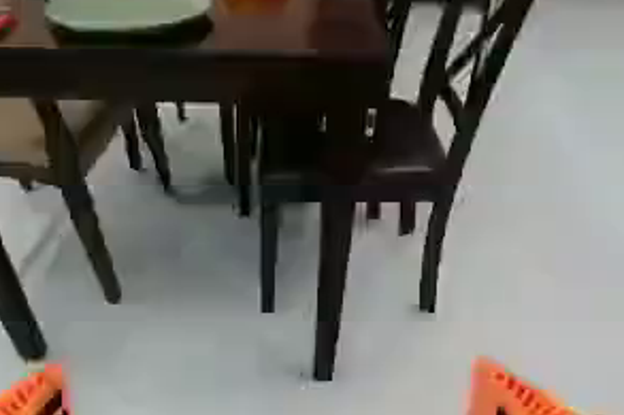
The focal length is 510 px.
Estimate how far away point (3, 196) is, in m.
1.637
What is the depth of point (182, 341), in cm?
117.3
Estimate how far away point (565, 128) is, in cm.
200.8
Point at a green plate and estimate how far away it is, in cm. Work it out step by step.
Location: (113, 7)
Opposite edges: (47, 8), (209, 8)
Apparent size = 209 - 47 = 162 px
Physical size ≈ 23.3 cm
Depth = focal length · physical size / apparent size = 510 · 23.3 / 162 = 73.4 cm
